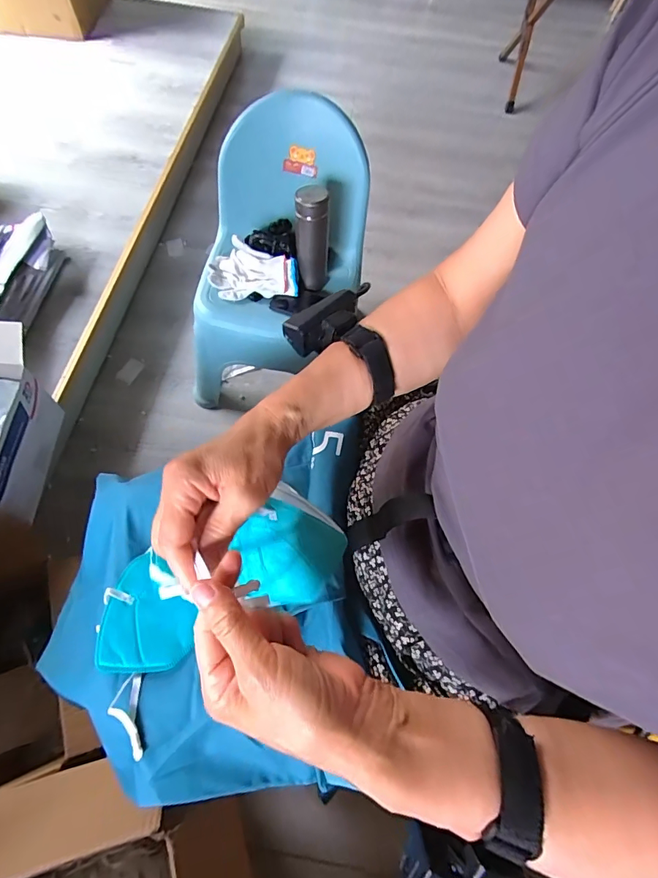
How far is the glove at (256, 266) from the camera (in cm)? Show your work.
Endpoints: (206, 268), (295, 268)
True size ≈ 18.2 cm
Apparent size = 295 − 206 = 89 px
Focal length ≈ 430 px
Depth = focal length × true size ÷ apparent size = 430 × 18.2 ÷ 89 = 87.9 cm
